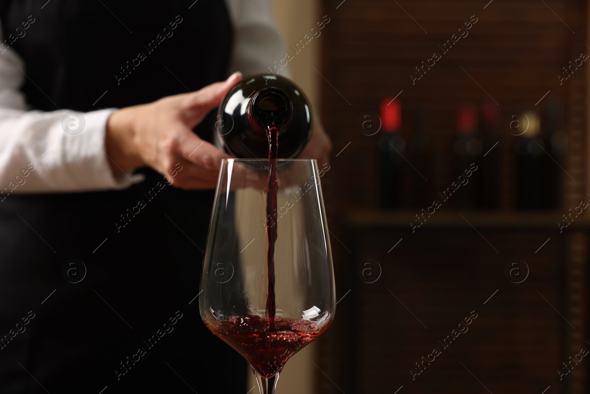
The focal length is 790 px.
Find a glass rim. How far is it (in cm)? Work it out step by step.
Position in the image: (266, 160)
Endpoints: (221, 160), (315, 160)
Apparent size = 315 − 221 = 94 px
Real size ≈ 6.9 cm
Distance from the camera = focal length × real size ÷ apparent size = 790 × 6.9 ÷ 94 = 58.0 cm
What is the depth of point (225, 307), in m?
0.573
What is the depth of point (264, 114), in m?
0.637
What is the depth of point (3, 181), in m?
0.784
